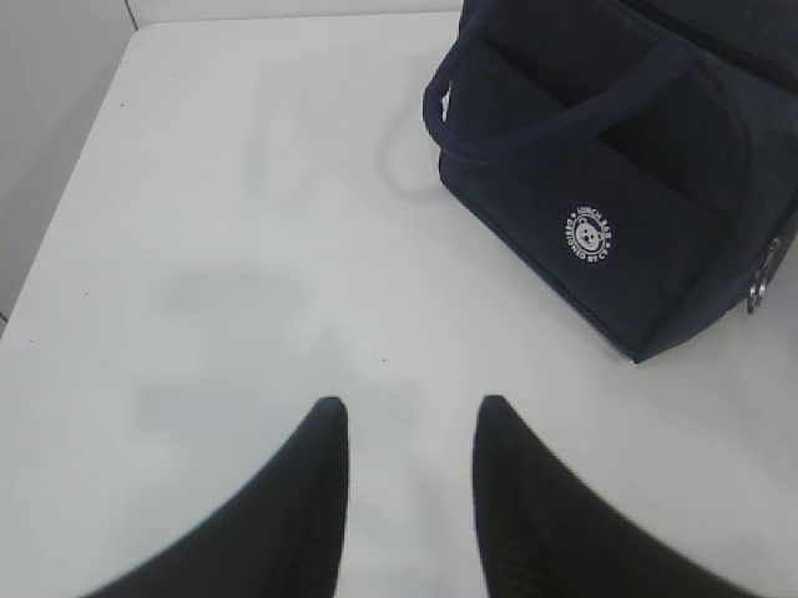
### Move the jaws to point at the bag seen at [622, 188]: how far each way? (Unit: cm) A rough figure will do. Just the number. Use signs: + is right and down.
+12, +0

### Would the gripper still be short of the bag seen at [622, 188] after advancing 10 centimetres in the direction it points? Reply YES or NO.
YES

